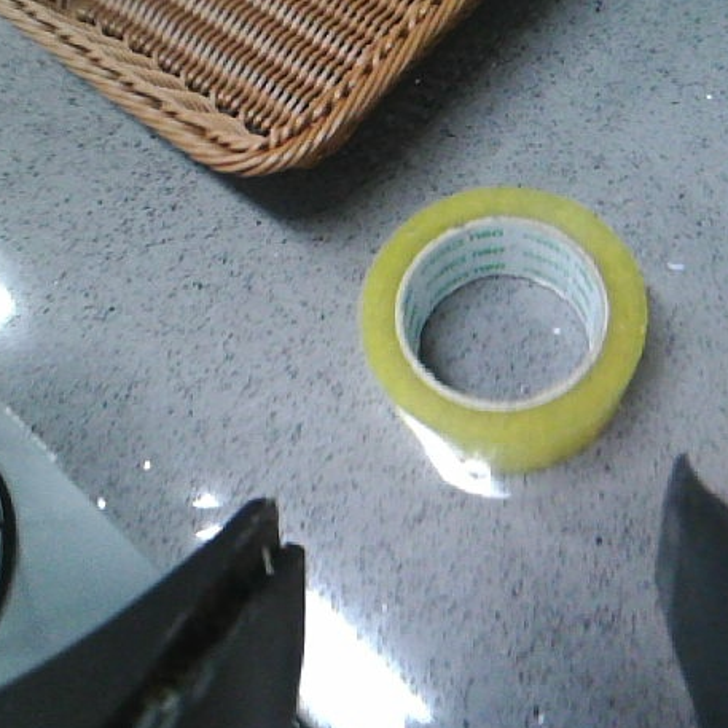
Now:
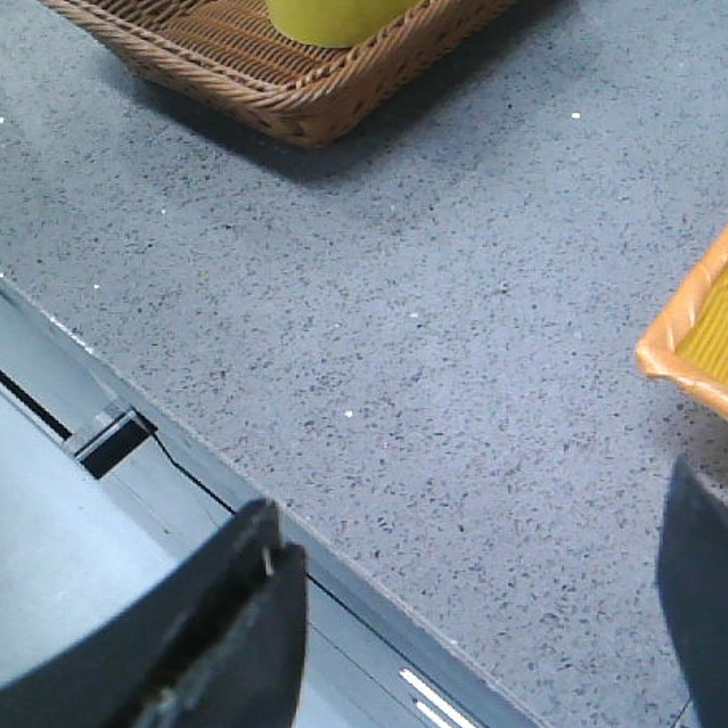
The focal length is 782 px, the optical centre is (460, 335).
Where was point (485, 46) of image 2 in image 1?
[512, 6]
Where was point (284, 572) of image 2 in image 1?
on the gripper
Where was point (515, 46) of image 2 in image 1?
[551, 7]
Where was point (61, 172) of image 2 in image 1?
[1, 191]
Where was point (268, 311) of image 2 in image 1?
[250, 413]
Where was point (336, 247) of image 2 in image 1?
[329, 323]
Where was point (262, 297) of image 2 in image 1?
[242, 393]
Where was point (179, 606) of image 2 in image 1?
on the gripper
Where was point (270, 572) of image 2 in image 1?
on the gripper
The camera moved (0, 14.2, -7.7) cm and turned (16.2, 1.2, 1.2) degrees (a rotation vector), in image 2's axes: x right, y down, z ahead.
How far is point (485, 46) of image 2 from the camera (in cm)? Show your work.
Match in image 1: (512, 6)
Lens distortion: small
With the camera's turn undone = (512, 6) rotated by (-16.2, -1.2, -1.2) degrees = (488, 244)
Parallax in y = 244 − 46 = 198 px
Pixels from centre = 244 − 335 = -91 px
Depth = (focal length × move down − pixels from centre × move ahead) ÷ parallax = (782 × 14.2 − (-91) × (-7.7)) ÷ 198 = (11104.4 − 700.7) ÷ 198 = 10403.7 ÷ 198 = 52.5 cm
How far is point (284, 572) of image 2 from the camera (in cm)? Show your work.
Match in image 1: it moves with the camera, so can't triangulate
Depth by eye ≈ 10.7 cm
